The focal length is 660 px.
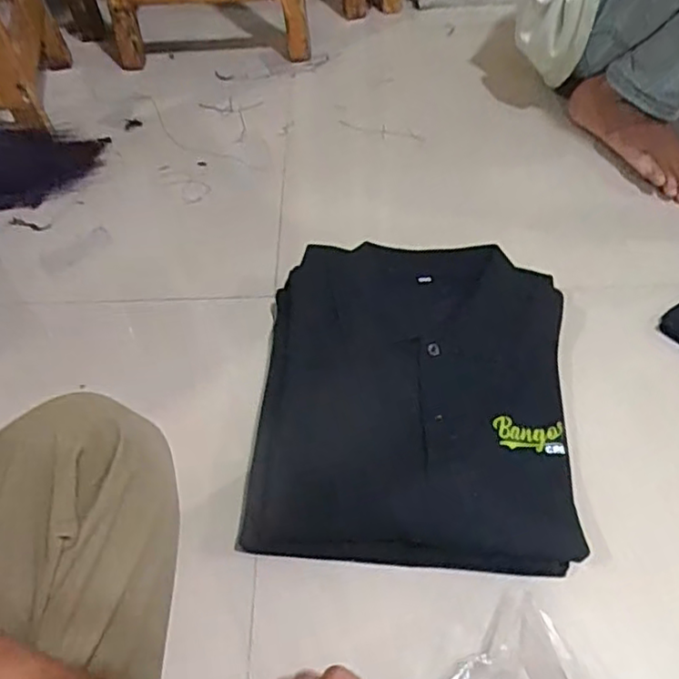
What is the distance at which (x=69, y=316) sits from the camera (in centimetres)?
77.6

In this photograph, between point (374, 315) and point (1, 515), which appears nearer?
point (1, 515)

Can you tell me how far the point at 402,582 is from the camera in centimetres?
57.8

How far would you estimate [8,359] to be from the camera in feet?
2.494

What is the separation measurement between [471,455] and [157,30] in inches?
41.44

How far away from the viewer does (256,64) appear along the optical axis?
1.105m

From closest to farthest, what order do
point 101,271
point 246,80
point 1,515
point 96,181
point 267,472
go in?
1. point 1,515
2. point 267,472
3. point 101,271
4. point 96,181
5. point 246,80

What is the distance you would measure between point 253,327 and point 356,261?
14.2 cm

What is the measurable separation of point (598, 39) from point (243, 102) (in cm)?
53.1

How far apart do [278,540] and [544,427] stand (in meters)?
0.270

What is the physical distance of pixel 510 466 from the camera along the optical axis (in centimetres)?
59.5

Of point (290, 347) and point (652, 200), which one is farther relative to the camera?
point (652, 200)

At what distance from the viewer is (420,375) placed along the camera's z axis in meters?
0.630

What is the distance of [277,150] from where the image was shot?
0.976m

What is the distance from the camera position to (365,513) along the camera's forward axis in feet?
1.898

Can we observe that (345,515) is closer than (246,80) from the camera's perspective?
Yes

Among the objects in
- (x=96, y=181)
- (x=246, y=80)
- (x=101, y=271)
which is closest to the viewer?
(x=101, y=271)

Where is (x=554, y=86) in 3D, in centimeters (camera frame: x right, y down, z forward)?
(32.2, -37.9, 98.1)

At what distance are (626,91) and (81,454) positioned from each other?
0.852 meters

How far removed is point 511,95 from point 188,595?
3.517ft

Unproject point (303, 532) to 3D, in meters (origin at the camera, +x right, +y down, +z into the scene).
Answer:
(-0.032, 0.172, 0.583)

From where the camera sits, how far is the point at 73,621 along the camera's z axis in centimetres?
39.5

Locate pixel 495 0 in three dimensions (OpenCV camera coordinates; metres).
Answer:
(0.295, -0.641, 1.239)
